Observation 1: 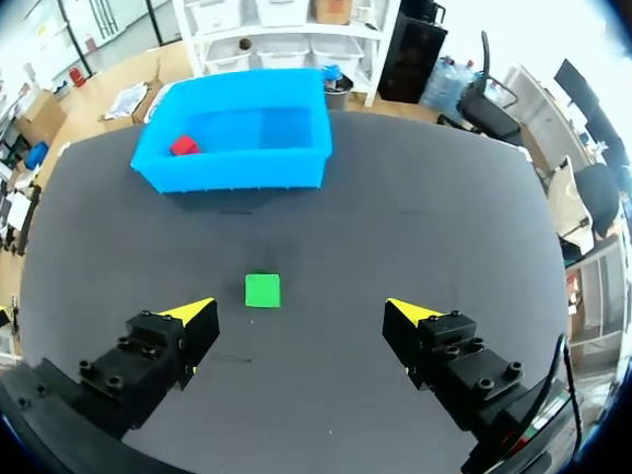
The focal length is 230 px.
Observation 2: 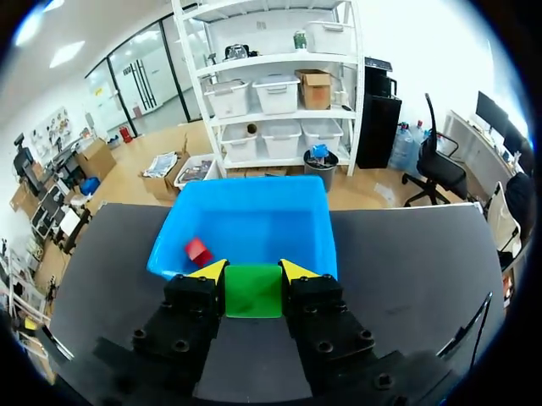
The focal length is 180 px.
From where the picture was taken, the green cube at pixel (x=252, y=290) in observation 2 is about 9 cm away.
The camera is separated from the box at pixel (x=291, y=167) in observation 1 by 23 cm.
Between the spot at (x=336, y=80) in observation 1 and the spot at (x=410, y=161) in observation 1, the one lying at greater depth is the spot at (x=336, y=80) in observation 1.
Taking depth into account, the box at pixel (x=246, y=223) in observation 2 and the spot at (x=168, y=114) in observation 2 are 371 cm apart.
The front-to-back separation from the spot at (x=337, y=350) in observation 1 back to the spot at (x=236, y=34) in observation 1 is 58 cm.
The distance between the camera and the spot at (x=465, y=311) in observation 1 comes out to 23 cm.
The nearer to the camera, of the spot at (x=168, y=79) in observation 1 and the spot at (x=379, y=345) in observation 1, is the spot at (x=379, y=345) in observation 1.
